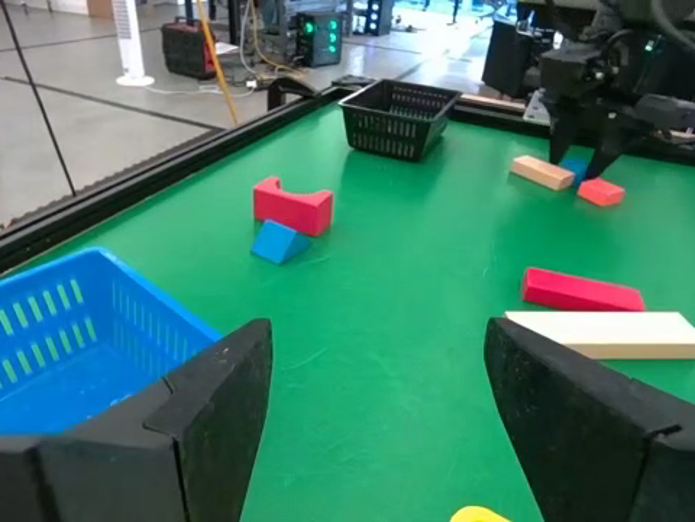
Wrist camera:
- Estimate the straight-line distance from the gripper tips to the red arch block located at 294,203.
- That's about 0.278 m.
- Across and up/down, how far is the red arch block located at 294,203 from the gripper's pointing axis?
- Go 0.043 m left and 0.026 m down.
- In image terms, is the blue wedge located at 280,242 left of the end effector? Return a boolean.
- True
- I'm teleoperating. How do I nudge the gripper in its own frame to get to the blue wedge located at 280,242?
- The gripper should go 0.051 m left, 0.048 m down and 0.241 m forward.
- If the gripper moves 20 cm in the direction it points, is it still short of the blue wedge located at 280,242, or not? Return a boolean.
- True
